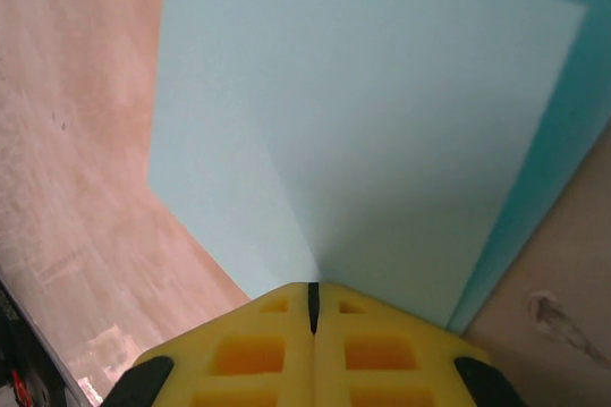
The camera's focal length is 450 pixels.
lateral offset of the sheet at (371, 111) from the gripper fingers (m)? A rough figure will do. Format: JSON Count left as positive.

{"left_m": -0.01}

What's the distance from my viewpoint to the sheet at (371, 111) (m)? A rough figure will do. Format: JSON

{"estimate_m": 0.08}

